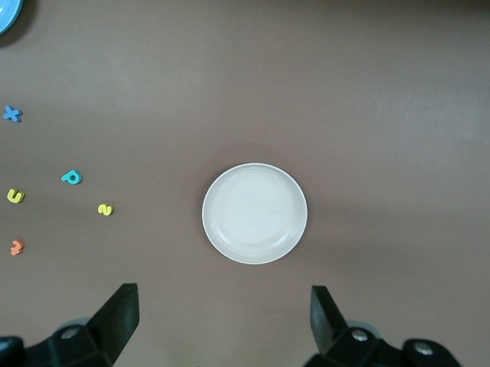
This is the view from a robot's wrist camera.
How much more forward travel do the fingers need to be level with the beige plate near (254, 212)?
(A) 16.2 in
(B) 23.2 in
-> (A)
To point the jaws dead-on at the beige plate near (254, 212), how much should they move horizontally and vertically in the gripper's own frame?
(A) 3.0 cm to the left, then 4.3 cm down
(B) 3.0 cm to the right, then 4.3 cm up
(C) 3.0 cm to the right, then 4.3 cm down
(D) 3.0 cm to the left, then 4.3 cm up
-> (C)
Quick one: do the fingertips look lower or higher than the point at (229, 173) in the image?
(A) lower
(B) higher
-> (A)
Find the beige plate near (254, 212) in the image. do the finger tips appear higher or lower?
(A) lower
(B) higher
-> (A)
